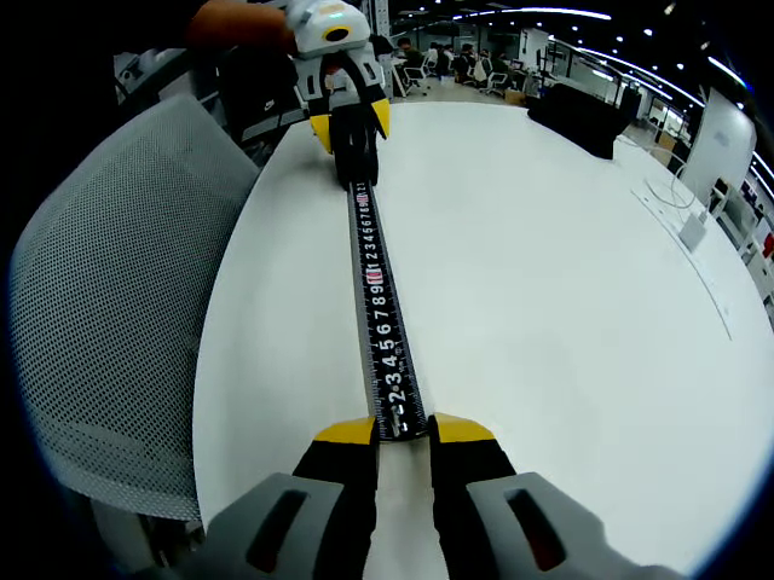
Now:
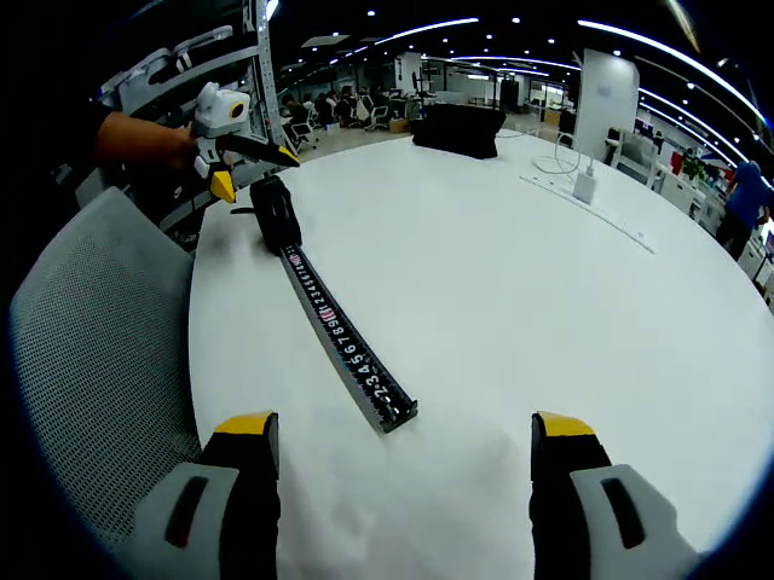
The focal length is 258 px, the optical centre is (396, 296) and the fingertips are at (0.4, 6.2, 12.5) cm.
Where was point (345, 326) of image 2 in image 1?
[388, 298]
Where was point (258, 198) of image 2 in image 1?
[337, 122]
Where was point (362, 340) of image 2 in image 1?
[401, 324]
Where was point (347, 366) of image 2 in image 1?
[372, 350]
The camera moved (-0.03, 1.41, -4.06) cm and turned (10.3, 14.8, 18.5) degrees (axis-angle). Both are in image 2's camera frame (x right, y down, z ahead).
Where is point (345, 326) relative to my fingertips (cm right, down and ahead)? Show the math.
Same point in image 1: (388, 298)
Lens distortion: small
Without the rotation = (388, 298) rotated by (-10.3, -14.8, -18.5) degrees = (328, 359)
Disparity in y = 359 - 326 = 33 px
Pixels from centre = 359 - 296 = 63 px
Depth = (focal length * move down - pixels from centre * move ahead) / disparity = (258 * 1.41 - 63 * (-4.06)) / 33 = (363.78 - (-255.78)) / 33 = 619.56 / 33 = 18.8 cm
Right of the camera = (x - centre x) * depth / focal length = (345 - 396) * 18.8 / 258 = -3.7 cm
Down from the camera = (y - centre y) * depth / focal length = (326 - 296) * 18.8 / 258 = 2.2 cm
From the fingertips = (right, down, depth) - fingertips = (-3.7, 2.2, 18.8) - (0.4, 6.2, 12.5) = (-4.1, -4.0, 6.3) cm
Between the fingers? no
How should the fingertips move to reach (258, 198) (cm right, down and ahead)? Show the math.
Same point in image 1: (337, 122)
Lens distortion: too large to triangulate
Depth by eye ~ 24.7 cm
Right of the camera ~ -15.7 cm
Down from the camera ~ -11.2 cm
From the fingertips = (right, down, depth) - fingertips = (-15.7, -11.2, 24.7) - (0.4, 6.2, 12.5) = (-16.1, -17.4, 12.2) cm
Between the fingers? no
